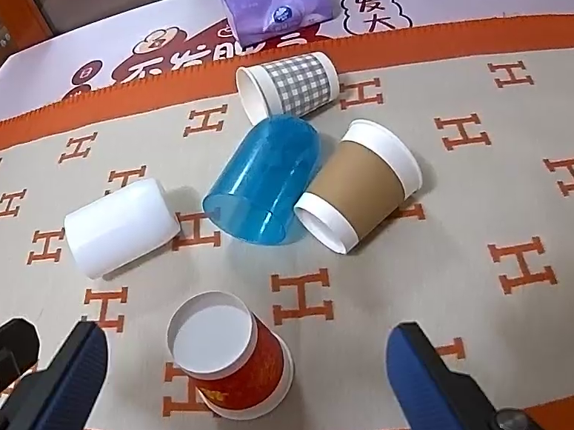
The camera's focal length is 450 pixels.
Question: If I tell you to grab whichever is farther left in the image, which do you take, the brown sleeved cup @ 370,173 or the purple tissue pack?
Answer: the purple tissue pack

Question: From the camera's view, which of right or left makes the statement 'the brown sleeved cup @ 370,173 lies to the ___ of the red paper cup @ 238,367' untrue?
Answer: left

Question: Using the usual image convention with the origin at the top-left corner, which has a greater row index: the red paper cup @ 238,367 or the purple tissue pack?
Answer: the red paper cup

